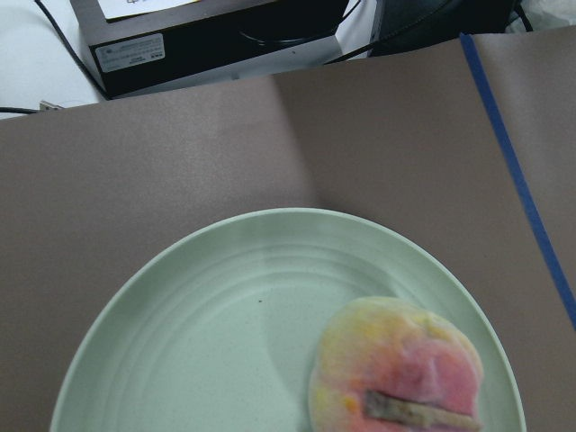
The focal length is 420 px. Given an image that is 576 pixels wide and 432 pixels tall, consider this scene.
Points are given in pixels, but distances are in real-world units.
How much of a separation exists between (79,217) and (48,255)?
2.5cm

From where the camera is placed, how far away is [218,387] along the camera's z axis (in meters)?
0.21

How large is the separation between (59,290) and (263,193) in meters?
0.12

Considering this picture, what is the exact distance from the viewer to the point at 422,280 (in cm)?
23.5

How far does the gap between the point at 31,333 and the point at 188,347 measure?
78 millimetres

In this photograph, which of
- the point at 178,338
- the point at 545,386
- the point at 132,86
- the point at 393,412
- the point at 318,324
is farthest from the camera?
the point at 132,86

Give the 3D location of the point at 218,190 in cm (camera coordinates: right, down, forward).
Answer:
(-4.2, -1.4, 24.7)

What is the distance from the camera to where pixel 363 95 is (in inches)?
11.27

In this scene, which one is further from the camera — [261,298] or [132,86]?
[132,86]

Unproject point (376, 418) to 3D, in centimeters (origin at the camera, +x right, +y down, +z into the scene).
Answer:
(4.1, 9.5, 19.2)

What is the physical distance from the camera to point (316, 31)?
1.211ft

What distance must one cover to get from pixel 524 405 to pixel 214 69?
0.33 m

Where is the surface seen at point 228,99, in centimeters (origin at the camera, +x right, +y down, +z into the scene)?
(-3.8, -7.3, 26.5)

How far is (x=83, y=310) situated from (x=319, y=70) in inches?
8.19

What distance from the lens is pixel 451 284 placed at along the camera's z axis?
22.9cm

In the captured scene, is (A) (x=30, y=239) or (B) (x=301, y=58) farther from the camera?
(B) (x=301, y=58)

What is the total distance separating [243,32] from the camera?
339 millimetres

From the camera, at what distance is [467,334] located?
0.23m

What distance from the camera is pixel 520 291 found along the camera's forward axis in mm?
270

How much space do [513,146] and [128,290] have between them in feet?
0.90

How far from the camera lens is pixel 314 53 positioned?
1.229 ft

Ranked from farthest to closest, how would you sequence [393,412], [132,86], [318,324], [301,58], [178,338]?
[301,58], [132,86], [318,324], [178,338], [393,412]

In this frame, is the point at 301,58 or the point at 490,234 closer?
the point at 490,234
